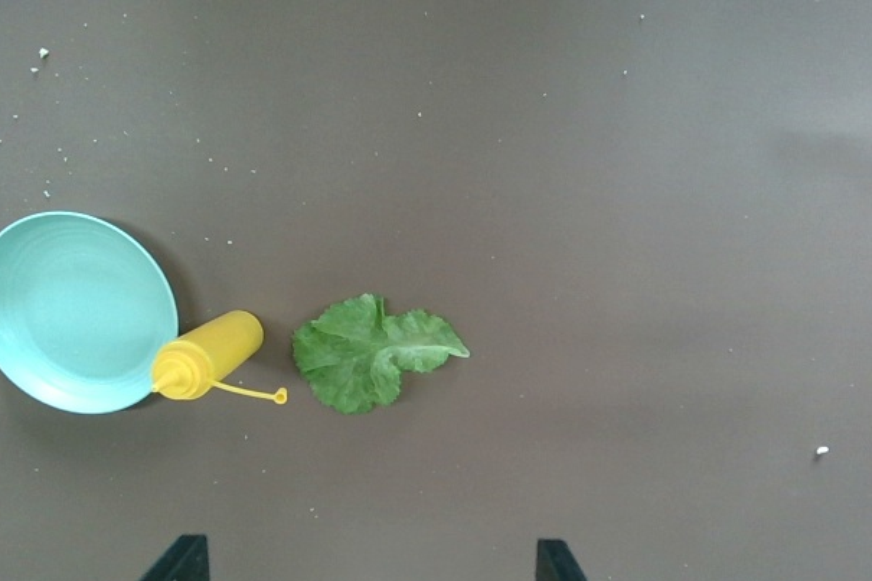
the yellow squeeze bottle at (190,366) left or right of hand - left
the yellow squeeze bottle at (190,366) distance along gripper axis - 25 cm
